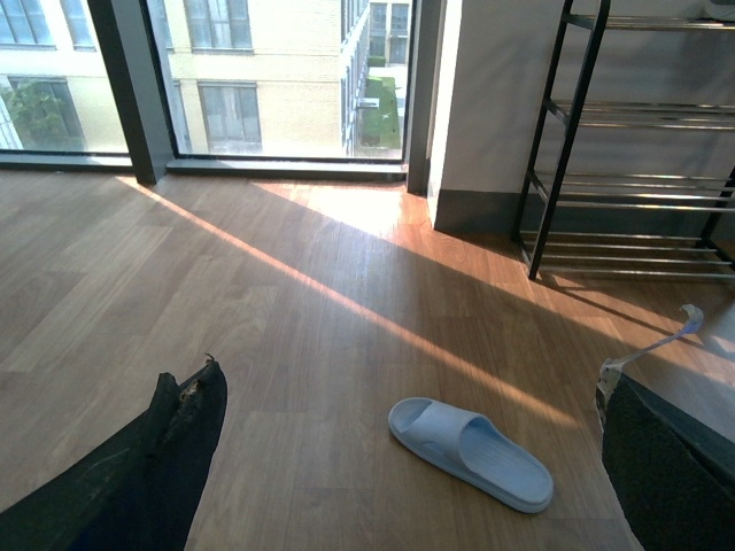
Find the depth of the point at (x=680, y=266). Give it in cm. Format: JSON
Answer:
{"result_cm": 106.4}
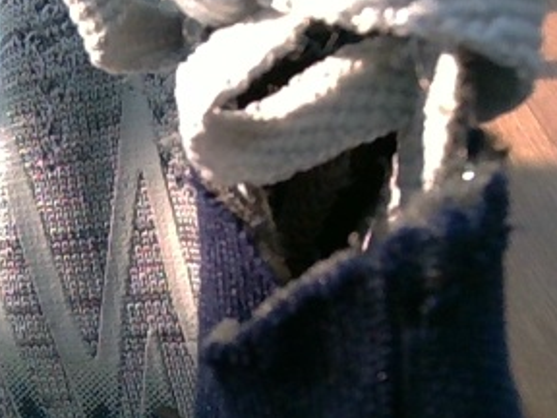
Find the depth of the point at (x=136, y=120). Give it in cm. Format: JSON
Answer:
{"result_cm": 12.3}
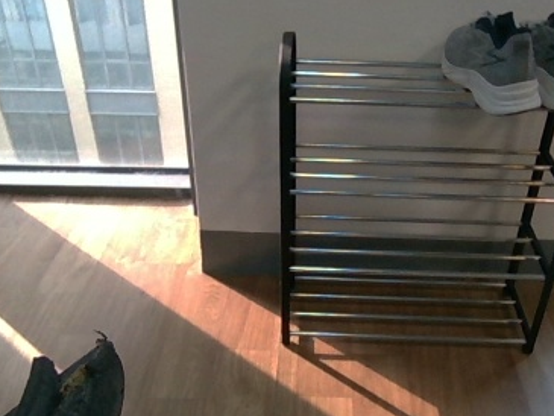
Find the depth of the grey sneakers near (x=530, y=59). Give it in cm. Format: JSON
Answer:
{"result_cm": 79.3}
